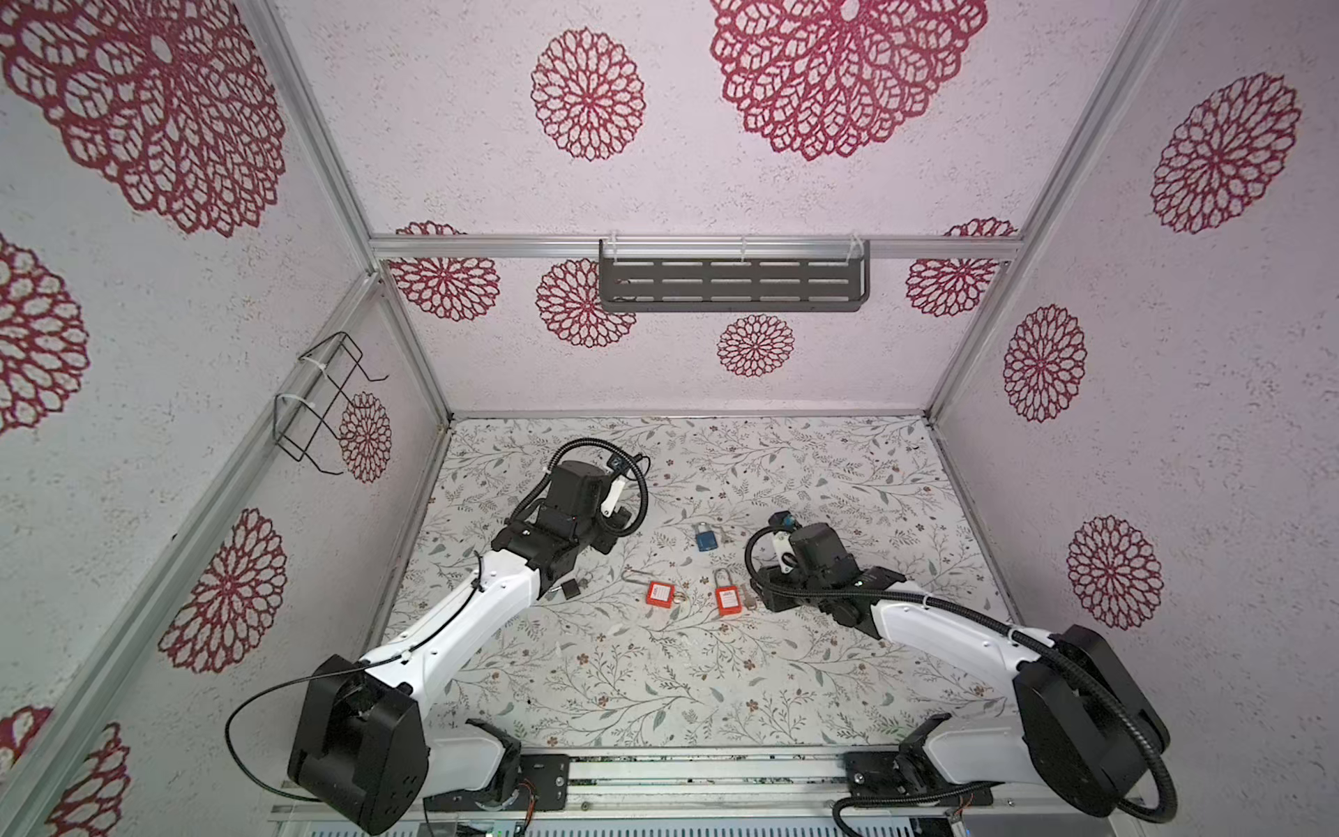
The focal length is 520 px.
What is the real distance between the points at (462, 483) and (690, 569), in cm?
52.4
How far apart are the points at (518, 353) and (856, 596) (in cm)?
85.7
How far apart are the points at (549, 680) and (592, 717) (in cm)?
9.4
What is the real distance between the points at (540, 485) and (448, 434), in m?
0.702
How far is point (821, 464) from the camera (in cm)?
115.1
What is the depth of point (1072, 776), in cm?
43.7
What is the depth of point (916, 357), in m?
1.162
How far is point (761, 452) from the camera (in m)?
1.171
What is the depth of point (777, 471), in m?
1.134
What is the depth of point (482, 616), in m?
0.505
